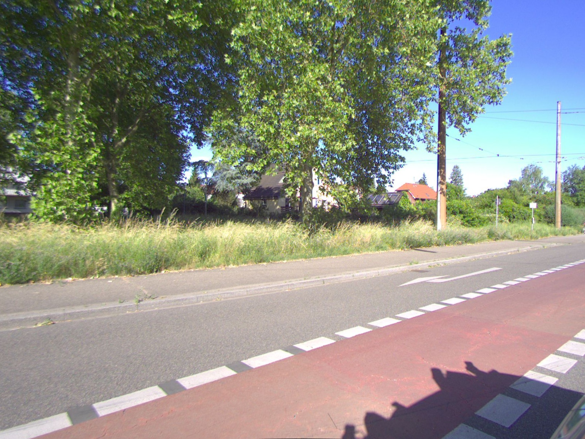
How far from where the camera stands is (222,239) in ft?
32.2

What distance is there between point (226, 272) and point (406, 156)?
449 inches

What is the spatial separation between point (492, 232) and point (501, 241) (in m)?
0.98

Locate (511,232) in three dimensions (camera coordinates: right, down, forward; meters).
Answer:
(15.13, 0.90, 24.61)

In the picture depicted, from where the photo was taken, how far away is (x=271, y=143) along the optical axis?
12.6 meters

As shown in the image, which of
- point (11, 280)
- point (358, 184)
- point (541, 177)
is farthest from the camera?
point (541, 177)

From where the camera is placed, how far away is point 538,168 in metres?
66.1

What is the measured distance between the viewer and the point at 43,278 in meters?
7.41

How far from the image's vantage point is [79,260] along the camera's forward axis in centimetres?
778

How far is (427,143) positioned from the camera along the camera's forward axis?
53.1 feet

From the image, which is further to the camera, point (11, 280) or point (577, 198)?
point (577, 198)

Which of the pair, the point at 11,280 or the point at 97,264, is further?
the point at 97,264

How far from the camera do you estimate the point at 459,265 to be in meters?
11.0

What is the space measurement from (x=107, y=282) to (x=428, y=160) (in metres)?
26.3

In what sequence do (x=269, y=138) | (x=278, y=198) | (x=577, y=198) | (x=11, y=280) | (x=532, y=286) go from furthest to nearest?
(x=577, y=198), (x=278, y=198), (x=269, y=138), (x=532, y=286), (x=11, y=280)

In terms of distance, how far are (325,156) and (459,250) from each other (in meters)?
6.84

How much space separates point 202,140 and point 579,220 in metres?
33.7

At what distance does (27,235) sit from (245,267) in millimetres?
4868

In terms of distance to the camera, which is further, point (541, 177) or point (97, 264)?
point (541, 177)

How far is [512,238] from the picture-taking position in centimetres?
2035

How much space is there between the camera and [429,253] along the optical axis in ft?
42.7

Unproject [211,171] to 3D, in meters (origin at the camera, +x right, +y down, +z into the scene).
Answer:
(-11.44, -6.51, 51.52)

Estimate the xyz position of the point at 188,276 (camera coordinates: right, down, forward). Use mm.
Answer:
(-2256, 1200, 8033)
